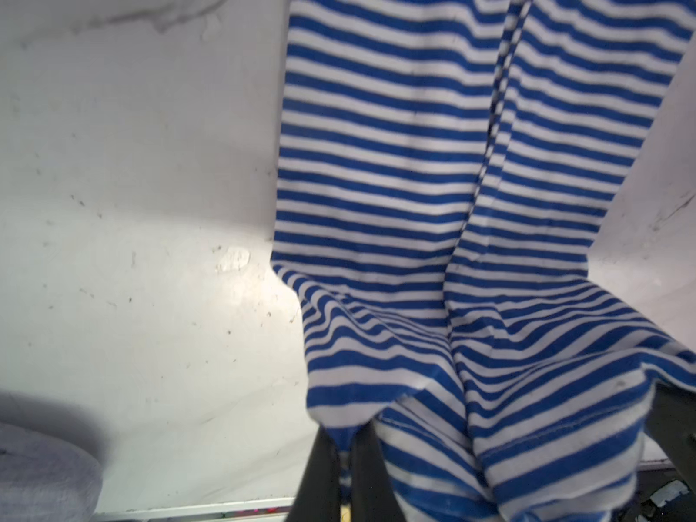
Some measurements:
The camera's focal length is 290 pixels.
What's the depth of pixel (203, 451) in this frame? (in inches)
7.5
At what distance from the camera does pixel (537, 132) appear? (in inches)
6.0
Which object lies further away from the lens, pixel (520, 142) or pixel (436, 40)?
pixel (520, 142)
